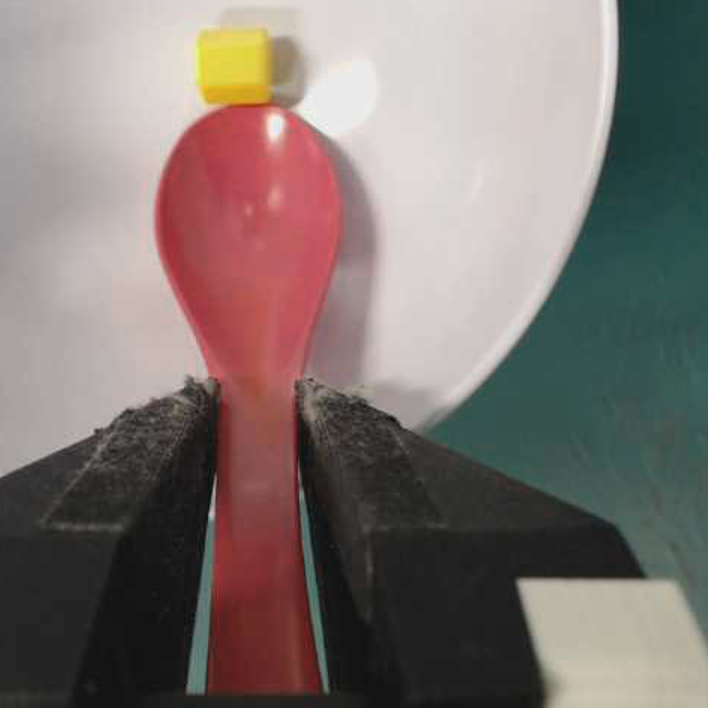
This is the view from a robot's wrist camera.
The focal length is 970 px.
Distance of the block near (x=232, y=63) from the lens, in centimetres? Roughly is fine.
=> 19 centimetres
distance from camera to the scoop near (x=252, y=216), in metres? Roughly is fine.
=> 0.19 metres
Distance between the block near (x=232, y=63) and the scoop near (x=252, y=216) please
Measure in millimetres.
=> 31 millimetres
